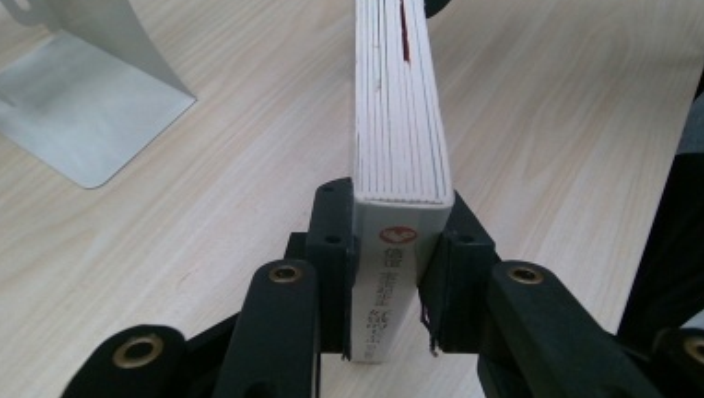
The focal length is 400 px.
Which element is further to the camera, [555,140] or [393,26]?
[555,140]

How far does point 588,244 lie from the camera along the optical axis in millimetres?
206

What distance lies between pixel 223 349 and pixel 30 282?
18.7 cm

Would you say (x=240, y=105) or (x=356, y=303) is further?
(x=240, y=105)

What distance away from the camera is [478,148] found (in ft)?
0.78

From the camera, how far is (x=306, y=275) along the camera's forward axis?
7.2cm

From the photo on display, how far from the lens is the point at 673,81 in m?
0.27

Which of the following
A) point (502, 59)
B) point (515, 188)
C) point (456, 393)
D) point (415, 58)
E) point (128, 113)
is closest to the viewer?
point (415, 58)

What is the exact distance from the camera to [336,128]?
0.25 metres

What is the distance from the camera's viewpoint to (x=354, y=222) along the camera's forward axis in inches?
3.10

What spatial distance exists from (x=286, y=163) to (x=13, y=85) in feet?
0.66

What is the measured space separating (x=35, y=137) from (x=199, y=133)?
10.0 cm

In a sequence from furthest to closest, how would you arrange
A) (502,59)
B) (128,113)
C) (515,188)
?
(502,59) → (128,113) → (515,188)

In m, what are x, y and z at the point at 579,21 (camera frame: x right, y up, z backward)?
(0.174, 0.136, -0.302)

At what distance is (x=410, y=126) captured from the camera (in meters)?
0.08

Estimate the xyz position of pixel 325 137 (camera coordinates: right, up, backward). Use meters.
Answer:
(-0.016, 0.038, -0.243)

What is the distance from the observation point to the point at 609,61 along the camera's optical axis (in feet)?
0.91

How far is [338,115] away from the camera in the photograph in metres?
0.25

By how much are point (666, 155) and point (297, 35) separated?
25.2cm

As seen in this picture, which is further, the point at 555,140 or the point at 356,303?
the point at 555,140

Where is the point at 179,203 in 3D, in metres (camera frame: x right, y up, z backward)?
(-0.094, -0.002, -0.218)

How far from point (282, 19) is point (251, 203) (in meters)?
0.16

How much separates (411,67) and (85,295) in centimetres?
19.0
